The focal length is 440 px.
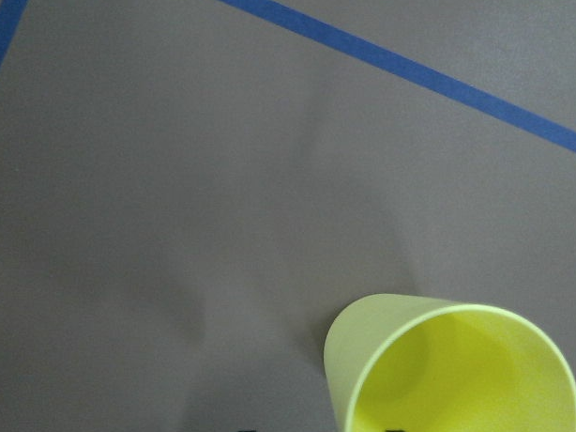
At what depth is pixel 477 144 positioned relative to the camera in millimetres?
217

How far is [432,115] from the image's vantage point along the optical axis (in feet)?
0.704

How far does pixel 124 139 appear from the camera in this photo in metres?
0.197

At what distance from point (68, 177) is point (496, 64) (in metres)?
0.212

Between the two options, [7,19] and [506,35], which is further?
[506,35]

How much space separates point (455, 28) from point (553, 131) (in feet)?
0.239

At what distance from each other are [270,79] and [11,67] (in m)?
0.114

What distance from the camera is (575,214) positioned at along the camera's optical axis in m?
0.224

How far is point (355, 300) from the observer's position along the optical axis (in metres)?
0.210

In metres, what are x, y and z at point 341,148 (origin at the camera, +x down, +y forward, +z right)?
(-0.032, 0.209, 0.026)

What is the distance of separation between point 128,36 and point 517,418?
0.230 m

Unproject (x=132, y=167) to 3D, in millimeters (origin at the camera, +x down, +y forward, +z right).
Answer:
(-22, 198, -70)

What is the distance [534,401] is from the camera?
0.165 metres

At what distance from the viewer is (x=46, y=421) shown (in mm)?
193

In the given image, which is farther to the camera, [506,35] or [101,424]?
[506,35]

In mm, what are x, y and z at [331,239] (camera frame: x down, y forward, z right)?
(11, 208, 21)

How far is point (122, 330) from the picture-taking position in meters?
0.196

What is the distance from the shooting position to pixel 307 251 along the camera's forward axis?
20.7 cm

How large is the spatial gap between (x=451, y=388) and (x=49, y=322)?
18.4 cm

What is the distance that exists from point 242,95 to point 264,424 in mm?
155
